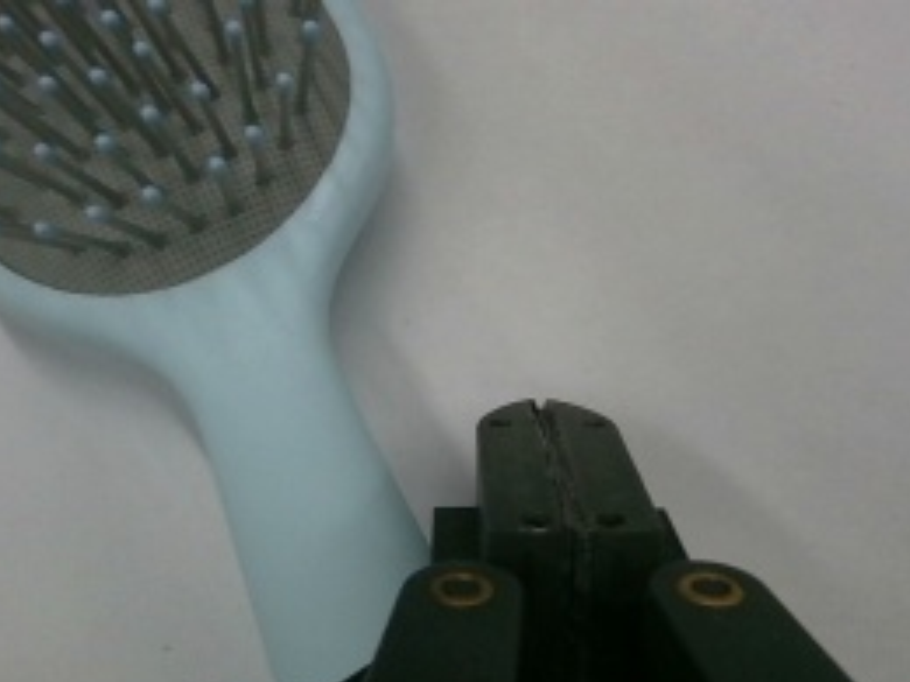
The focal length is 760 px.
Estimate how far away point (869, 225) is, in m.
0.129
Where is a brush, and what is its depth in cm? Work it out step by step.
Pixel: (148, 145)
Endpoints: (77, 338), (386, 92)
Apparent size = √((386 − 77)² + (338 − 92)²) = 395 px
Real size ≈ 5.3 cm
Depth = focal length × real size / apparent size = 760 × 5.3 / 395 = 10.2 cm
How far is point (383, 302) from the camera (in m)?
0.125
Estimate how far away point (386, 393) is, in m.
0.119
